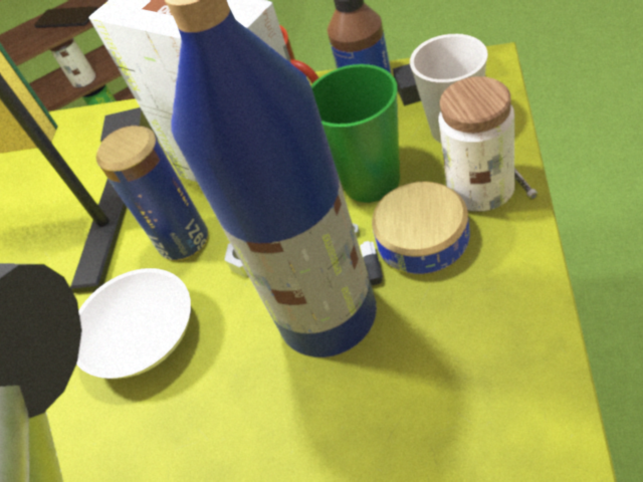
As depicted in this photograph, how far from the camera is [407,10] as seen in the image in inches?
87.41

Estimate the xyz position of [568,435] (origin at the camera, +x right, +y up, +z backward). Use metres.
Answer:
(0.176, -0.138, -0.461)

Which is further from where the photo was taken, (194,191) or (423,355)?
(194,191)

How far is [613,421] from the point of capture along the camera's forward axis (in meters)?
1.223

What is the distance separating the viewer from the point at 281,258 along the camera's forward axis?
0.443 metres

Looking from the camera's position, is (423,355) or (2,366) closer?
(2,366)

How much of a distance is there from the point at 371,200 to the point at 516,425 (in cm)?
25.8

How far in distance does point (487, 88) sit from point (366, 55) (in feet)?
0.603

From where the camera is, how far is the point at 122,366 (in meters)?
0.582

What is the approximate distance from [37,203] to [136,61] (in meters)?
0.252

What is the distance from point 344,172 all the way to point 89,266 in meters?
0.268

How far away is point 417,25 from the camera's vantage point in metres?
2.154

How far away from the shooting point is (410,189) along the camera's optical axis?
0.594 m

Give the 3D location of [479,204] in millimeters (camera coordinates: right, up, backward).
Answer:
(143, 33, -590)

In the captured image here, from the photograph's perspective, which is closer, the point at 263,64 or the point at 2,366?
the point at 2,366

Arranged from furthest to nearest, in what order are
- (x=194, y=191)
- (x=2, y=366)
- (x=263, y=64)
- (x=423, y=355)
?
(x=194, y=191) → (x=423, y=355) → (x=263, y=64) → (x=2, y=366)

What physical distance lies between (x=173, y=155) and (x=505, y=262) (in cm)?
36.0

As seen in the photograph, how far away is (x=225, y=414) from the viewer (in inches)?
21.10

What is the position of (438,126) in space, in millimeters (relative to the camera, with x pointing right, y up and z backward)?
(116, 114, -649)

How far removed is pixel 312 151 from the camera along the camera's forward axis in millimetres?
398

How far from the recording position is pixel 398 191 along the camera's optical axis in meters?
0.596

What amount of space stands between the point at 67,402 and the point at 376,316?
27.6cm

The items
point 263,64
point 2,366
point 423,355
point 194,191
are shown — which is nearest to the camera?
point 2,366
